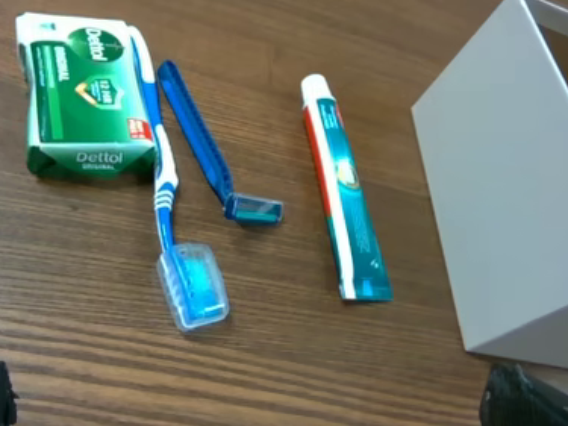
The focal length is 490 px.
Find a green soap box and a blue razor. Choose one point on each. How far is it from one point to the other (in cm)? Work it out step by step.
Green soap box: at (88, 126), depth ≈ 21.7 cm
Blue razor: at (250, 209), depth ≈ 24.6 cm
Gap across the image ≈ 8.0 cm
Depth gap = 24.6 − 21.7 = 2.9 cm
Distance = √(gap across the image² + depth gap²) = √(8.0² + 2.9²) = 8.5 cm
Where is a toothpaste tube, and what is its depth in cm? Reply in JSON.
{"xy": [364, 281], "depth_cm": 24.7}
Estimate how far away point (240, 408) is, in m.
0.203
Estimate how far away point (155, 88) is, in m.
0.282
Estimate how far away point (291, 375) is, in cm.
21.9
